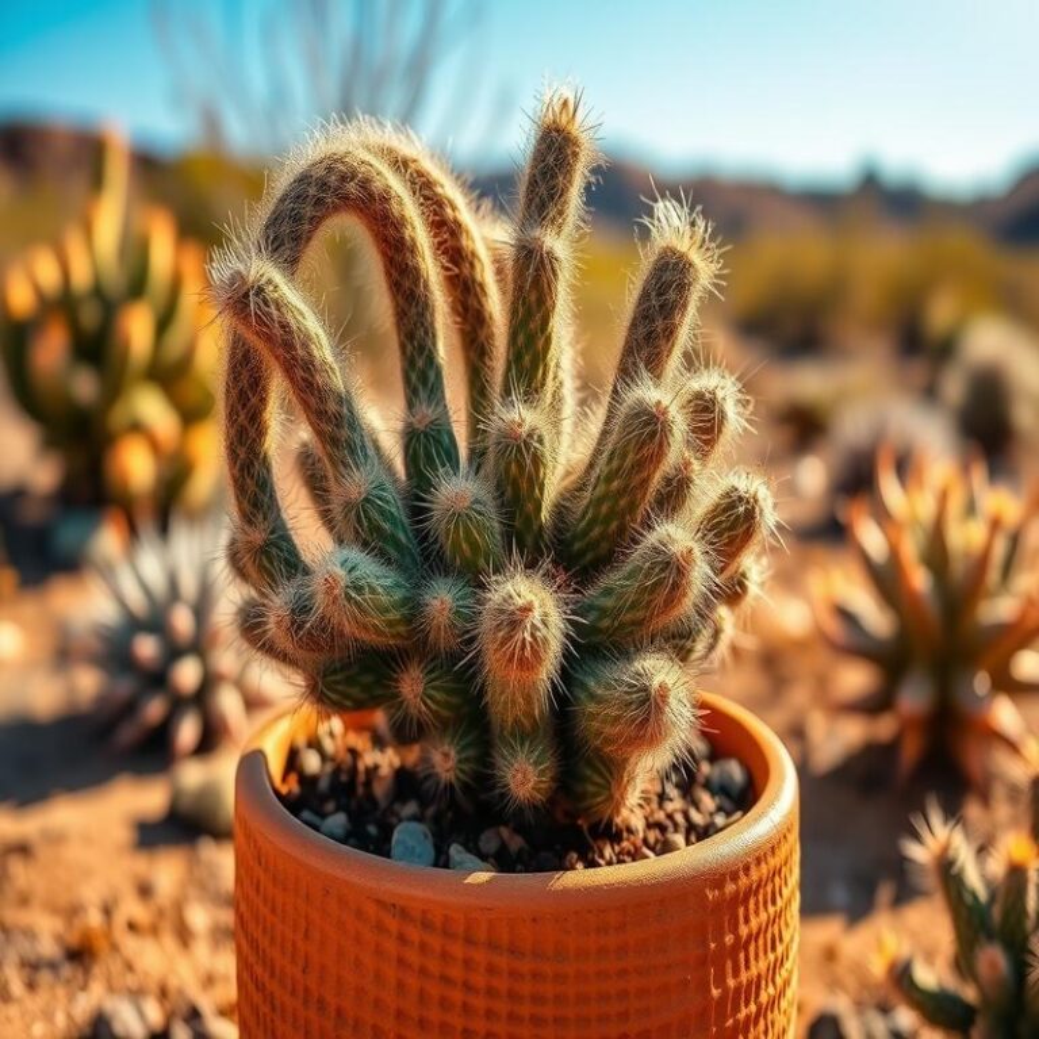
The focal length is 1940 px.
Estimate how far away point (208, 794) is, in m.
0.766
